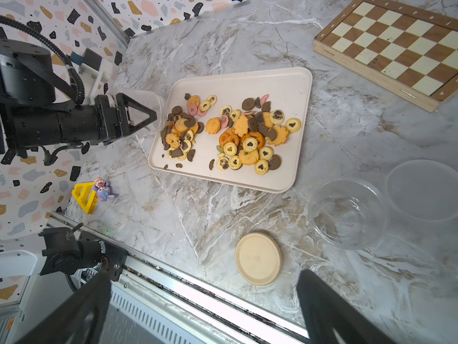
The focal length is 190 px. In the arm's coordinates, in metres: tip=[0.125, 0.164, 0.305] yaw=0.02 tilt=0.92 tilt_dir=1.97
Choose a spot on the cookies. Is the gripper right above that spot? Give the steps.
Cookies: pixel (249, 134)
Going straight down, the gripper lands at: (279, 260)
Offset right in the image ≈ -0.030 m
Offset up in the image ≈ 0.236 m
Image right, in the arm's axes = (cos(yaw), sin(yaw)) = (cos(0.02), sin(0.02)) = (1.000, 0.020)
Image up, in the arm's axes = (-sin(yaw), cos(yaw)) = (-0.020, 1.000)
Move = offset right × image right + offset up × image up = -0.030 × (1.000, 0.020) + 0.236 × (-0.020, 1.000) = (-0.035, 0.235) m
New position = tip + move = (0.125, 0.164) + (-0.035, 0.235) = (0.090, 0.399) m
Distance to move = √((-0.035)² + 0.235²) = 0.238 m
Lined up (within 0.02 m)? 0.238 ≥ 0.02, so no
